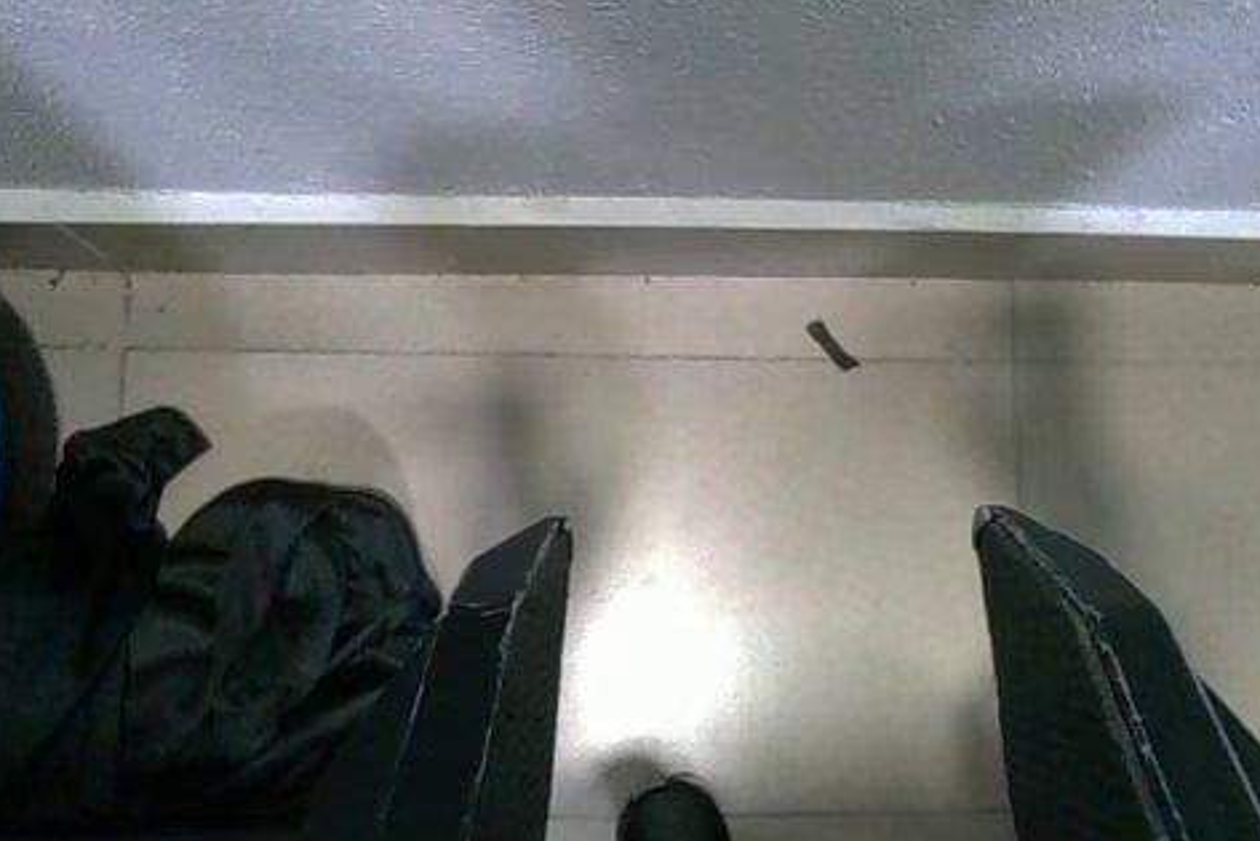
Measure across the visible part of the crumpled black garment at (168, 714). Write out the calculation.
Real size ~ 19.7 cm
Edges: (31, 524), (243, 818)
Size in pixels = sqrt((243 - 31)**2 + (818 - 524)**2) = 362 px
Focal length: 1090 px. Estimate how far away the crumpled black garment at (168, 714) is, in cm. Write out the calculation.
Depth = focal length * real size / size in pixels = 1090 * 19.7 / 362 = 59.3 cm
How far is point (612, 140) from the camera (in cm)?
52.0
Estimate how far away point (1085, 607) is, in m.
0.086
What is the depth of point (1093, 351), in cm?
72.2
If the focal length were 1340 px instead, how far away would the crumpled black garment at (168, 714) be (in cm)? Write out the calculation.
Depth = focal length * real size / size in pixels = 1340 * 19.7 / 362 = 72.9 cm
